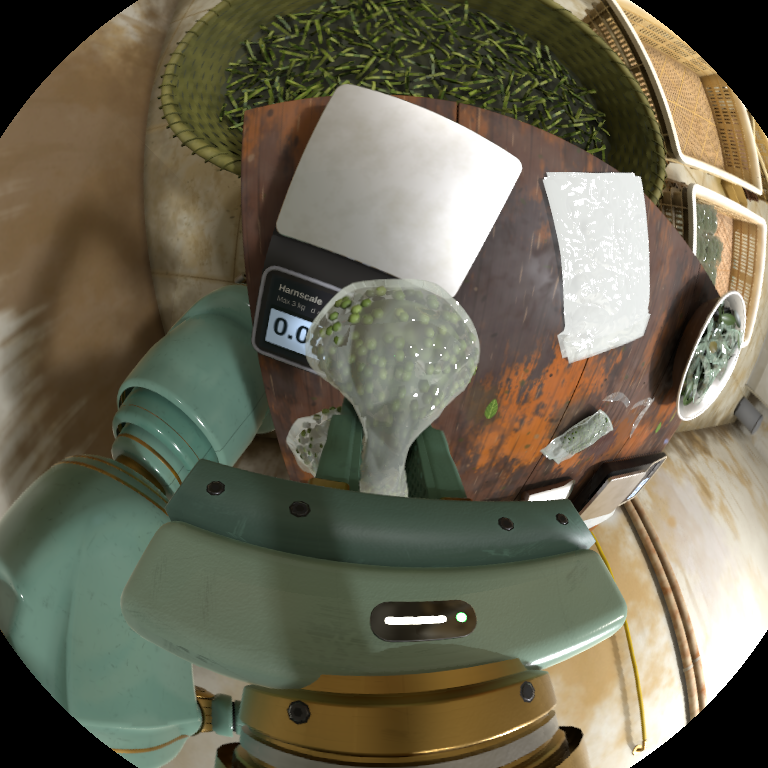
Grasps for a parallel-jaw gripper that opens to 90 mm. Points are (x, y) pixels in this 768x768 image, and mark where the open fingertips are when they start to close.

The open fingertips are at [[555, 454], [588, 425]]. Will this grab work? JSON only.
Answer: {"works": false, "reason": "finger_hits_object"}

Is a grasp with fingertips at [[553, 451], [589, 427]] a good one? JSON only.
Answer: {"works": false, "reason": "finger_hits_object"}

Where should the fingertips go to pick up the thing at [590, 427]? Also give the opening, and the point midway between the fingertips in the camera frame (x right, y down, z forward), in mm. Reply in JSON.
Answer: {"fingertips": [[571, 422], [609, 415]], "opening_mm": 88, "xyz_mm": [348, 59, 367]}

